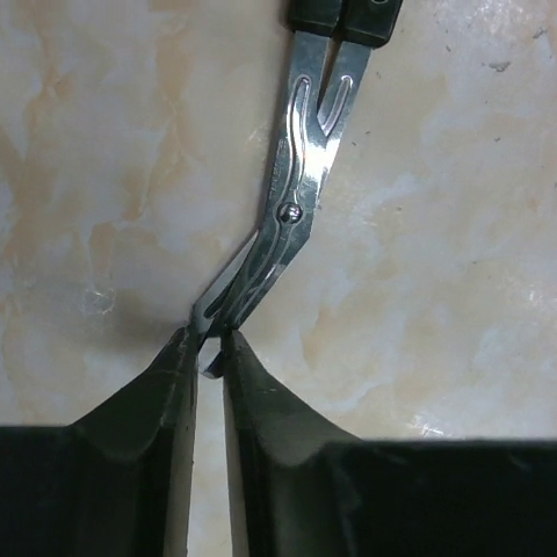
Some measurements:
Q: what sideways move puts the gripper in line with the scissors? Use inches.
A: 1.3 to the right
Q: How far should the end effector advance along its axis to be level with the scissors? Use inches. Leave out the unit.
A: 1.6
